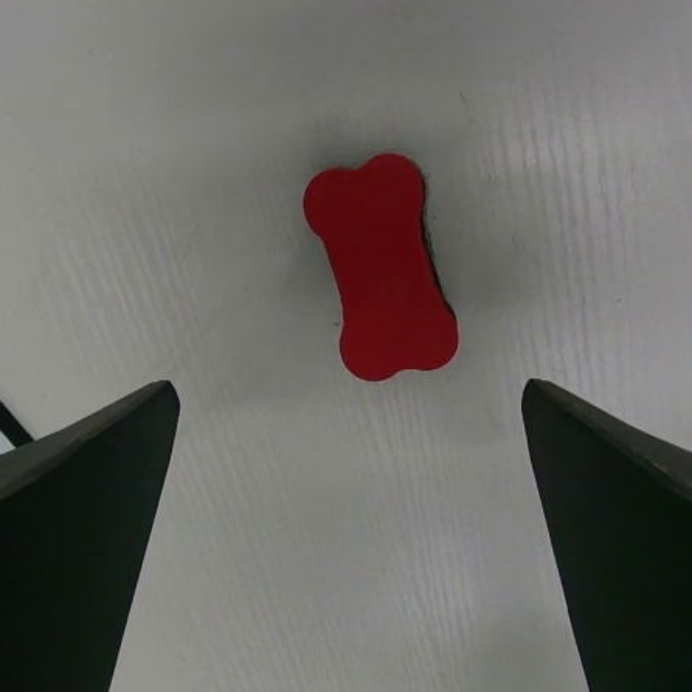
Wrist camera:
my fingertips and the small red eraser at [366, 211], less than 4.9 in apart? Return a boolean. true
